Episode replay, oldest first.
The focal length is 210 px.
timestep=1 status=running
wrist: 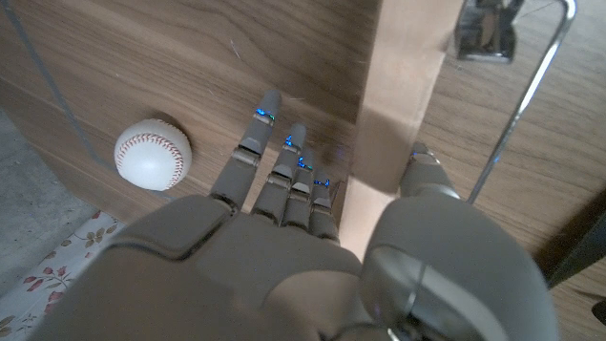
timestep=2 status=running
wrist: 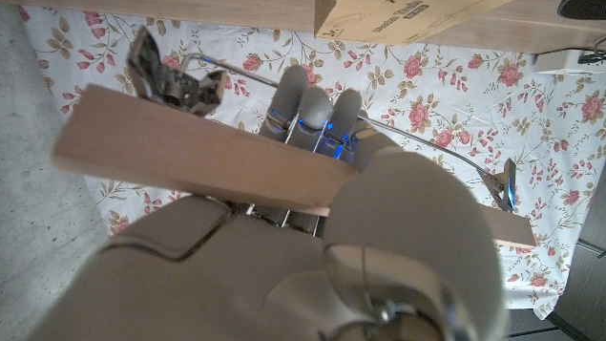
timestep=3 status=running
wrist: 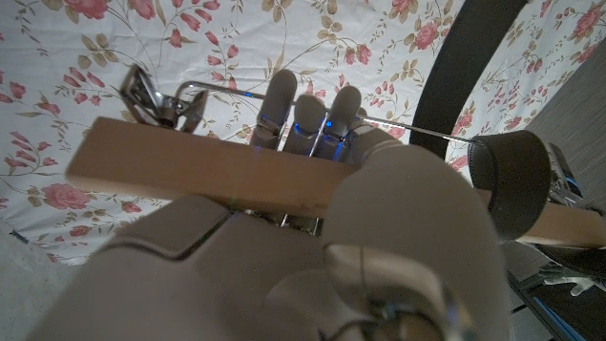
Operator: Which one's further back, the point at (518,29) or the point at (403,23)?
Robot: Seen from the camera, of the point at (518,29) and the point at (403,23) the further one is the point at (518,29).
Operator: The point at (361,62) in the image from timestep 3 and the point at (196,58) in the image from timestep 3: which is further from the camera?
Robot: Between the point at (196,58) in the image from timestep 3 and the point at (361,62) in the image from timestep 3, the one that lies farther from the camera is the point at (361,62) in the image from timestep 3.
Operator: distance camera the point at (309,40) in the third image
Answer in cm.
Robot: The range from the camera to the point at (309,40) in the third image is 40.8 cm.
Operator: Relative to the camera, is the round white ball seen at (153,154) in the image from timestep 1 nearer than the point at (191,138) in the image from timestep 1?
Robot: yep
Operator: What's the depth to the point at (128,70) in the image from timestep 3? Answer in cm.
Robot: Along the camera's viewing axis, the point at (128,70) in the image from timestep 3 is 36.1 cm out.
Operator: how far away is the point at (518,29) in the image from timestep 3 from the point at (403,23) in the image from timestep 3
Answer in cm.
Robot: The Euclidean distance from the point at (403,23) in the image from timestep 3 to the point at (518,29) in the image from timestep 3 measures 32.3 cm.
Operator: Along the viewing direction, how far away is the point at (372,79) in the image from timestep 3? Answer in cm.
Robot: The point at (372,79) in the image from timestep 3 appears at a camera distance of 49.5 cm.
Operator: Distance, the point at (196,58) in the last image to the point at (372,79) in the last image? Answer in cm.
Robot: The Euclidean distance from the point at (196,58) in the last image to the point at (372,79) in the last image measures 37.0 cm.
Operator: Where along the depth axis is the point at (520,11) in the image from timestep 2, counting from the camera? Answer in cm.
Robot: Seen from the camera, the point at (520,11) in the image from timestep 2 lies at a depth of 37.1 cm.
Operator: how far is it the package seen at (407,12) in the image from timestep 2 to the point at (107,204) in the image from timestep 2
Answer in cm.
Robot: The vector from the package seen at (407,12) in the image from timestep 2 to the point at (107,204) in the image from timestep 2 has a length of 73.8 cm.
